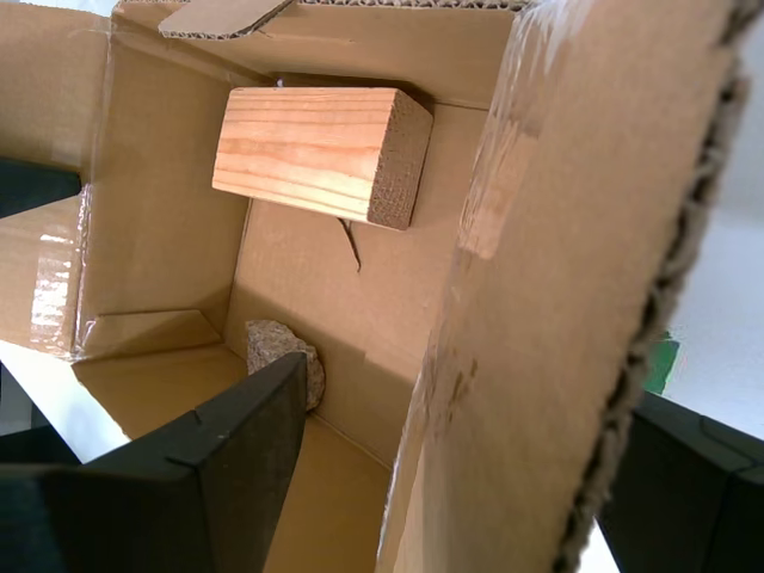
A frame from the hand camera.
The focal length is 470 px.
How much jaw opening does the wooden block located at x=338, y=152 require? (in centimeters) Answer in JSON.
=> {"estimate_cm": 5.8}
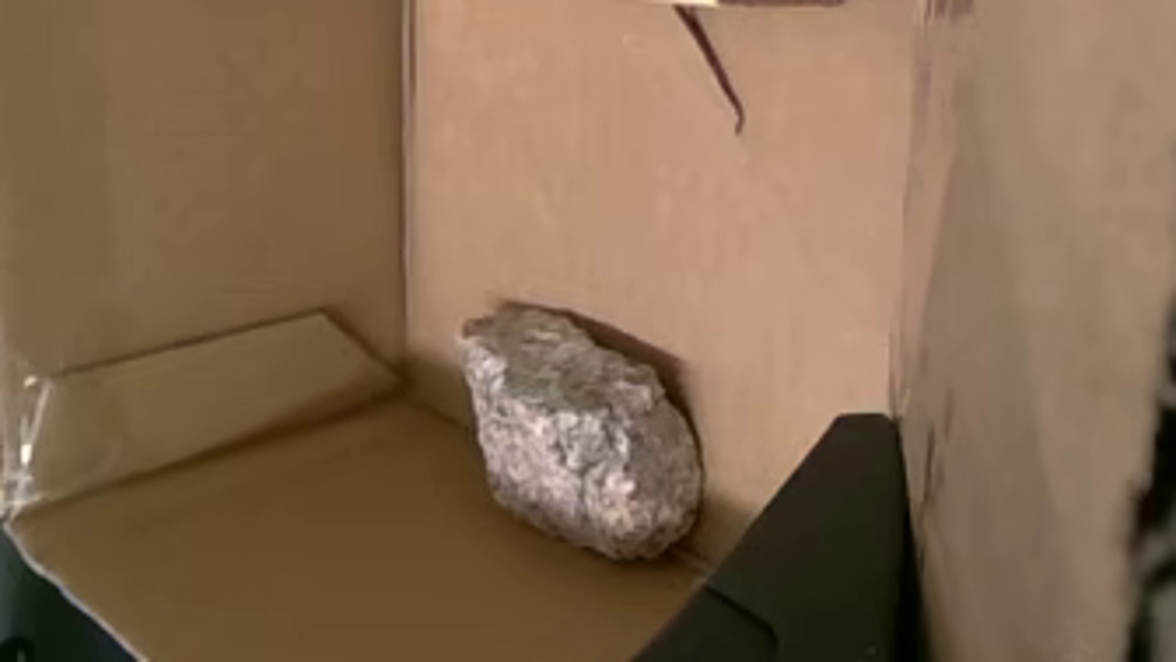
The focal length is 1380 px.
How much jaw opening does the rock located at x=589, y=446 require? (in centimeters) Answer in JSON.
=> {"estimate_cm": 4.2}
